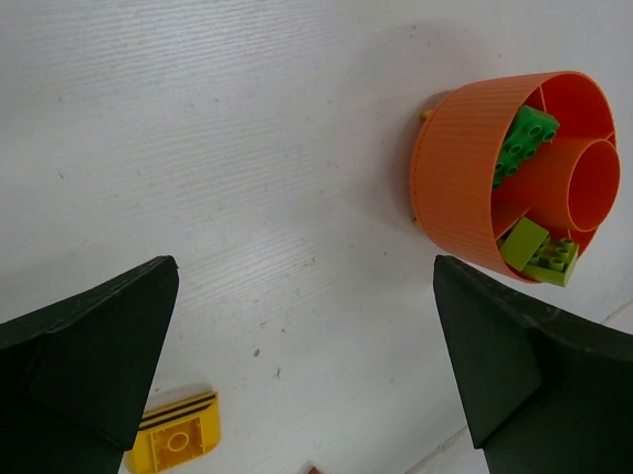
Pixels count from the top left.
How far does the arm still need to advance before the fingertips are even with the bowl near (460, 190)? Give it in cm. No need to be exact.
The bowl near (460, 190): 11cm.
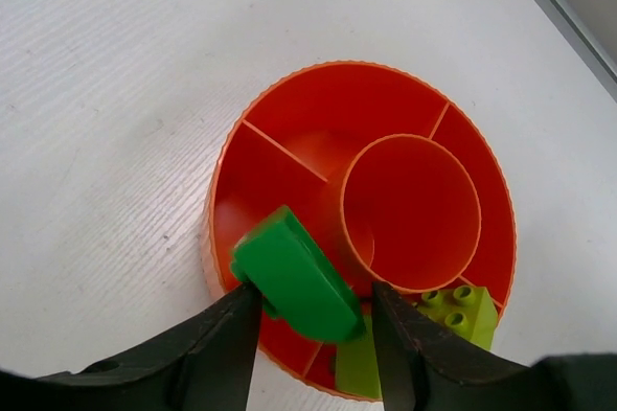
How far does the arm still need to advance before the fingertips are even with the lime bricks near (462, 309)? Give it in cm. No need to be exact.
The lime bricks near (462, 309): 1cm.
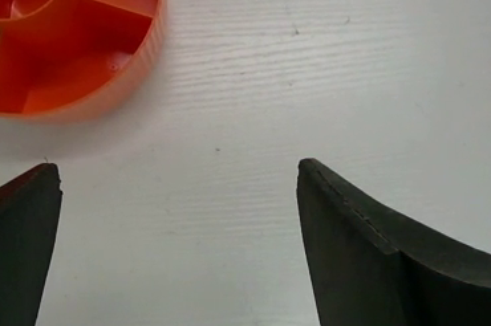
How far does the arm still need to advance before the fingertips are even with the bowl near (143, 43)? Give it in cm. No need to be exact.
The bowl near (143, 43): 11cm.
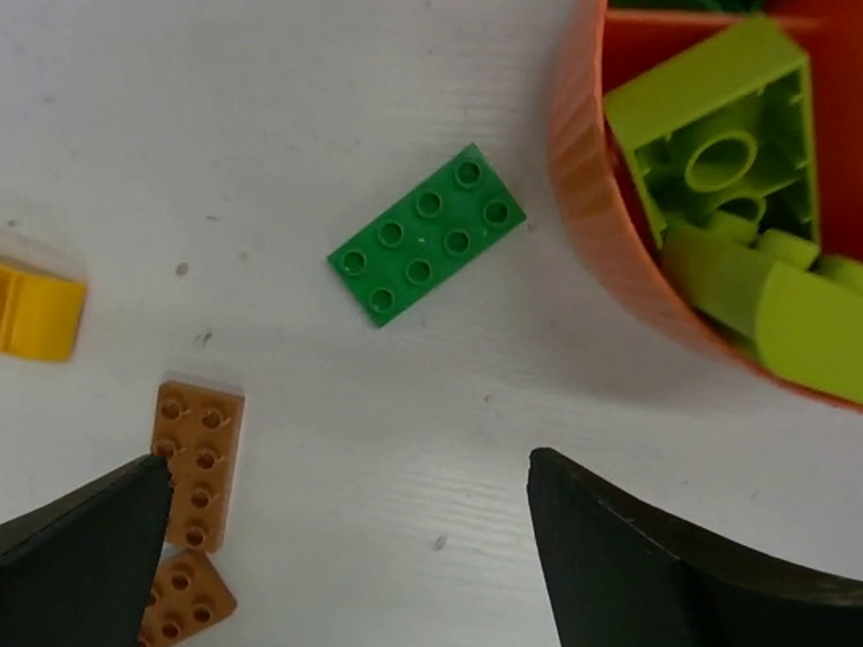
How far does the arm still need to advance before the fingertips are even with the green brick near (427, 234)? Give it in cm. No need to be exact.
The green brick near (427, 234): 10cm.
